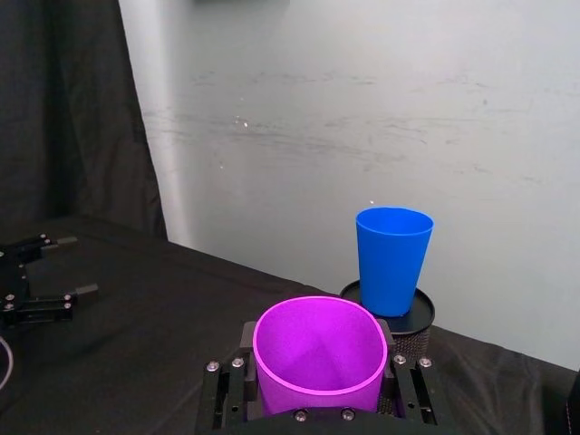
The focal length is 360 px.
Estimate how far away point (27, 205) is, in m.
0.753
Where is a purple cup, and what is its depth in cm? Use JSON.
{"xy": [319, 344], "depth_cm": 16.5}
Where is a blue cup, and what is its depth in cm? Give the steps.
Pixel: (393, 235)
Opposite edges: (358, 253), (421, 269)
Apparent size = sqrt((421 - 358)^2 + (269 - 253)^2) = 65 px
Real size ≈ 5.2 cm
Distance = focal length * real size / apparent size = 360 * 5.2 / 65 = 28.8 cm
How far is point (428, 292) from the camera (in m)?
0.752
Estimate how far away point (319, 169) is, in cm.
78.6
